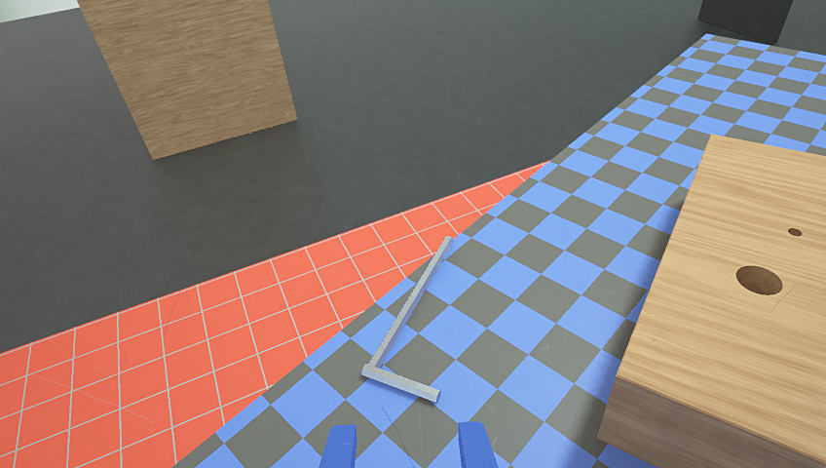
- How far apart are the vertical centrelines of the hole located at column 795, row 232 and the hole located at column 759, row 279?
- about 32 mm
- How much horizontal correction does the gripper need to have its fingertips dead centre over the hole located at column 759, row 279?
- about 123 mm
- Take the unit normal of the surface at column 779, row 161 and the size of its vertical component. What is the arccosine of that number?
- about 0 deg
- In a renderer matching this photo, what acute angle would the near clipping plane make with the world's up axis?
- about 41 deg
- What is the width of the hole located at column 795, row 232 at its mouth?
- about 4 mm
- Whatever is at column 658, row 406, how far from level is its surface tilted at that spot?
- about 90 deg
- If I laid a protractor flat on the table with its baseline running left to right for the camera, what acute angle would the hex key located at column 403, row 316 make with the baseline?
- about 65 deg
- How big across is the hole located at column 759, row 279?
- about 13 mm
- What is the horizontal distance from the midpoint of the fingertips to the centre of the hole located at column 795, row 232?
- about 153 mm
